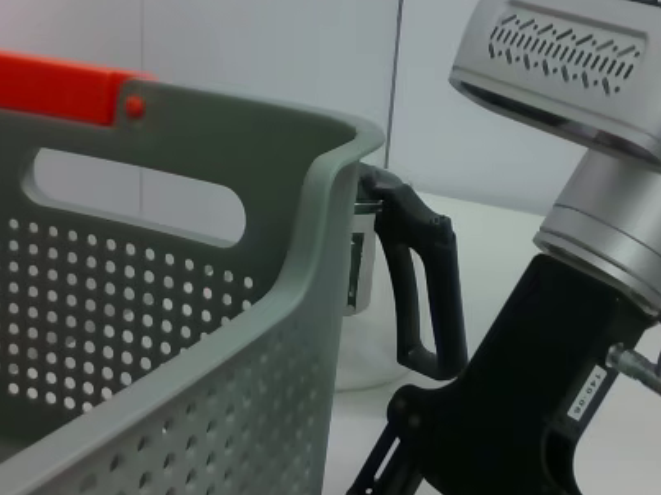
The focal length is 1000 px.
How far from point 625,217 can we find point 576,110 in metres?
0.055

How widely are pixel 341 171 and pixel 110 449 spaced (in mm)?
114

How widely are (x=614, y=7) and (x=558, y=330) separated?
0.111 meters

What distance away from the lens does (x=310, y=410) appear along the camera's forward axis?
1.139ft

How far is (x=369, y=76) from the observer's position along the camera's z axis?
92.3cm

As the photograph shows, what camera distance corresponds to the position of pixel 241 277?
406mm

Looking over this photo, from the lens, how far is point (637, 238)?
0.339 meters

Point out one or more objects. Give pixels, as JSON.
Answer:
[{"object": "black handle", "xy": [422, 286]}]

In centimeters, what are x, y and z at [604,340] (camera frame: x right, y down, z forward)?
(9.3, 3.1, 34.0)

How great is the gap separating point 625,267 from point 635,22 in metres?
0.085

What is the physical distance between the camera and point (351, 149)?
1.036 feet

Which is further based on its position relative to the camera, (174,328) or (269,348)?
(174,328)

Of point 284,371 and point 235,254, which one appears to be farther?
point 235,254

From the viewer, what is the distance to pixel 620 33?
30.0 cm

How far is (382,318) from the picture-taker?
26.25 inches

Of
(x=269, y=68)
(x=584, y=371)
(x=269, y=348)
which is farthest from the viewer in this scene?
(x=269, y=68)

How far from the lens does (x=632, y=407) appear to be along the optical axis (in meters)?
0.586

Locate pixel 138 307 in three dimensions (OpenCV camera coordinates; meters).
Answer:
(-0.083, 0.026, 0.435)
